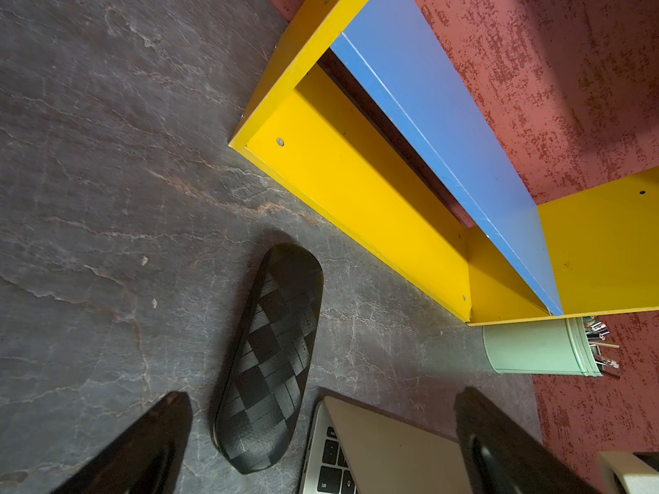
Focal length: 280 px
How wide should I open the fingers to get around the black oval case? Tell me briefly.

In reality, the black oval case is 5.8 centimeters wide.

